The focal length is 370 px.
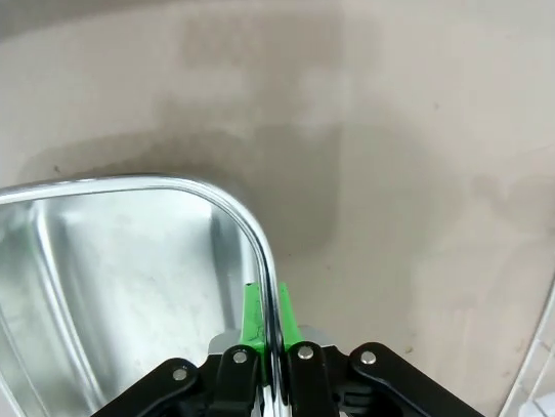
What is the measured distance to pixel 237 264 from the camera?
16.5 centimetres

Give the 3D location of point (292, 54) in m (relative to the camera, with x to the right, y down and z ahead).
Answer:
(0.006, -0.061, 0.140)

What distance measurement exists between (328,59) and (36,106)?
0.13m

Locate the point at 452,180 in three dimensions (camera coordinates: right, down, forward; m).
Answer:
(0.078, -0.013, 0.154)

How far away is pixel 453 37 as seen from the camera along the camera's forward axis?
0.445ft

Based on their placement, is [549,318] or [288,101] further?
[549,318]

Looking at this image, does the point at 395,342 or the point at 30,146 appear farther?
the point at 395,342

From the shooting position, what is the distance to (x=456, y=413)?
74mm

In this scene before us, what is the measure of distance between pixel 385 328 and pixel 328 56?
13.1 centimetres

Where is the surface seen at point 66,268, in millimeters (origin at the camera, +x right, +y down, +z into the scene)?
(-106, 29, 165)

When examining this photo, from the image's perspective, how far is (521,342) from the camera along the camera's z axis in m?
0.18

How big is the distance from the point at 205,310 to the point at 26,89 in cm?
13.8

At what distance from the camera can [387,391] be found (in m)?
0.09

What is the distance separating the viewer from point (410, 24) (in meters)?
0.14

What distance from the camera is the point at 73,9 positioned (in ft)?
0.43

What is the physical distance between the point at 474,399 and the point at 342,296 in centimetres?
12.9

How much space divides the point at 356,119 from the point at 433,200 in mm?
51

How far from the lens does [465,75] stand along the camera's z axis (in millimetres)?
141

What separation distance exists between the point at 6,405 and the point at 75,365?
0.372 feet

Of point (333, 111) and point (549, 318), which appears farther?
point (549, 318)

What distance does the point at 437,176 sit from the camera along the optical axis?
154 millimetres
